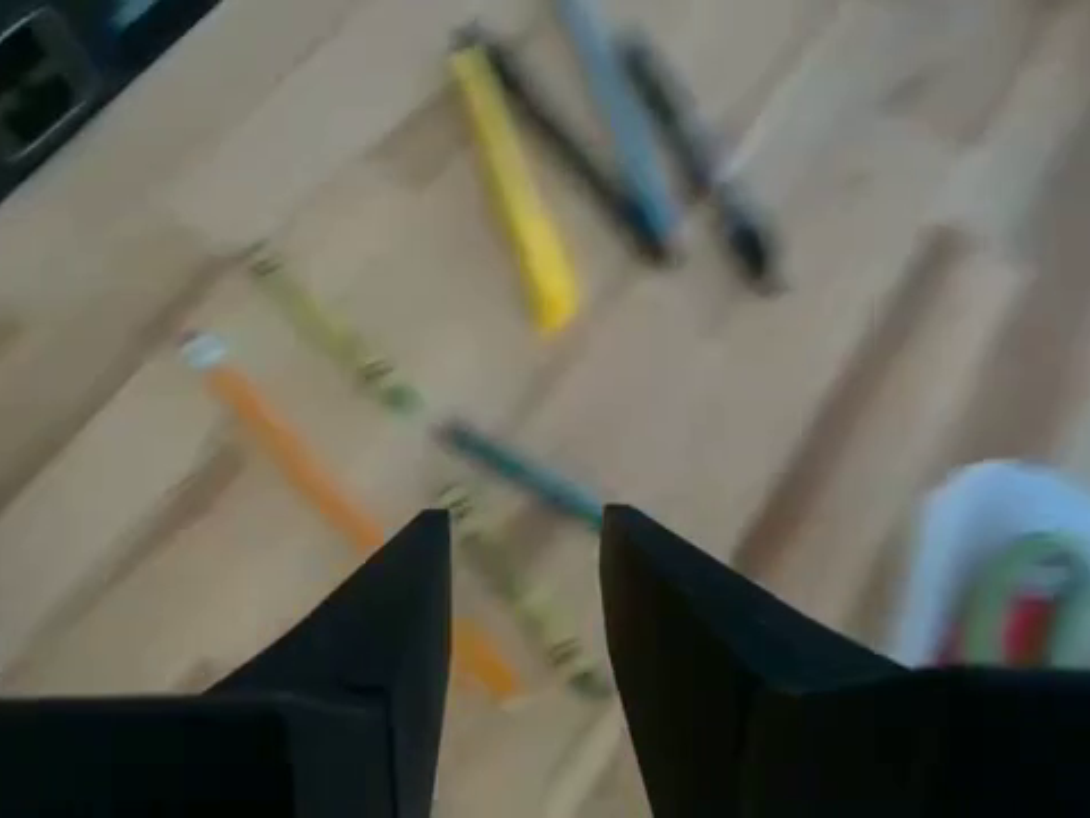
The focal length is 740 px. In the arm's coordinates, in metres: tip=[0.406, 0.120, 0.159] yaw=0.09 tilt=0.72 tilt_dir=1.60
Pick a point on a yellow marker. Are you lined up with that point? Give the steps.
Yellow marker: pixel (512, 187)
Going straight down, the gripper lands at: (458, 627)
Offset right in the picture ≈ 0.019 m
Offset up in the picture ≈ 0.169 m
Picture right, in the arm's axes = (cos(yaw), sin(yaw)) = (cos(0.09), sin(0.09)) = (0.996, 0.090)
Picture up, in the arm's axes = (-sin(yaw), cos(yaw)) = (-0.090, 0.996)
Move = offset right * picture right + offset up * picture up = 0.019 * (0.996, 0.090) + 0.169 * (-0.090, 0.996) = (0.004, 0.170) m
Target = tip + move = (0.406, 0.120) + (0.004, 0.170) = (0.410, 0.290) m
Distance to move = sqrt(0.004^2 + 0.170^2) = 0.170 m
Lined up (within 0.02 m)? 0.170 >= 0.02, so no
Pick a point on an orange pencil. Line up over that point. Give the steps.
Orange pencil: pixel (319, 491)
Going straight down, the gripper lands at: (458, 627)
Offset right in the picture ≈ -0.050 m
Offset up in the picture ≈ 0.046 m
Picture right, in the arm's axes = (cos(yaw), sin(yaw)) = (cos(0.09), sin(0.09)) = (0.996, 0.090)
Picture up, in the arm's axes = (-sin(yaw), cos(yaw)) = (-0.090, 0.996)
Move = offset right * picture right + offset up * picture up = -0.050 * (0.996, 0.090) + 0.046 * (-0.090, 0.996) = (-0.054, 0.041) m
Target = tip + move = (0.406, 0.120) + (-0.054, 0.041) = (0.352, 0.161) m
Distance to move = sqrt((-0.054)^2 + 0.041^2) = 0.068 m
Lined up before the move (within 0.02 m)? 0.068 >= 0.02, so no
